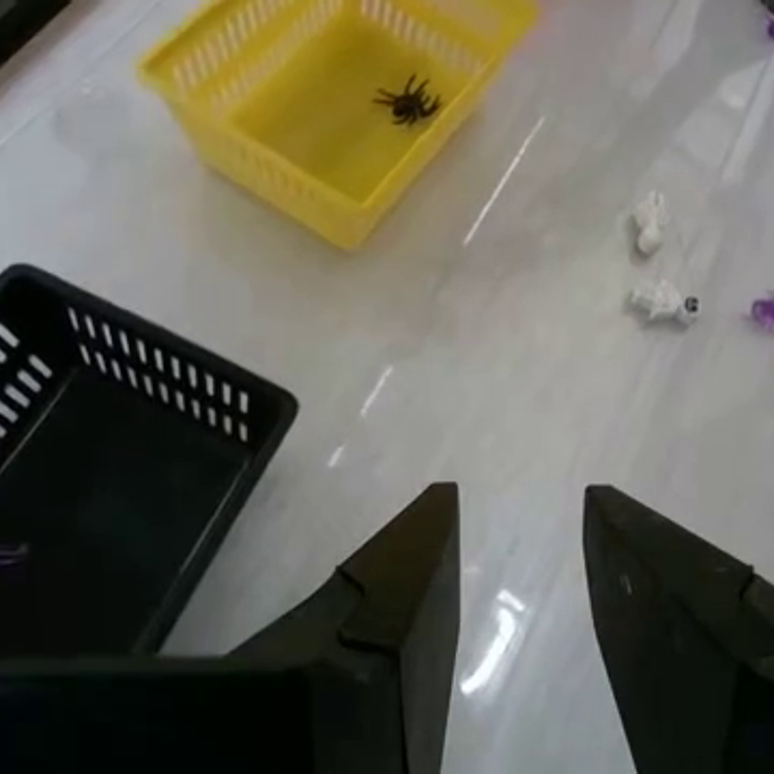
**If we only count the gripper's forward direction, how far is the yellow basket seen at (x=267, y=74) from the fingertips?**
280 millimetres

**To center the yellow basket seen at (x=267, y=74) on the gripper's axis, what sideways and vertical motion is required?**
left: 107 millimetres; up: 87 millimetres

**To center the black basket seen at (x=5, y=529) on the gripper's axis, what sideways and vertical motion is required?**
left: 178 millimetres; down: 78 millimetres

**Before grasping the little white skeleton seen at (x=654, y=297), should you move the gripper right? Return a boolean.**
true

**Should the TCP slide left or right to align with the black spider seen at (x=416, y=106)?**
left

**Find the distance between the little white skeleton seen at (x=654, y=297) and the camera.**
340 millimetres

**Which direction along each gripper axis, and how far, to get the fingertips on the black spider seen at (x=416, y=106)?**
left: 35 millimetres; up: 73 millimetres; forward: 290 millimetres

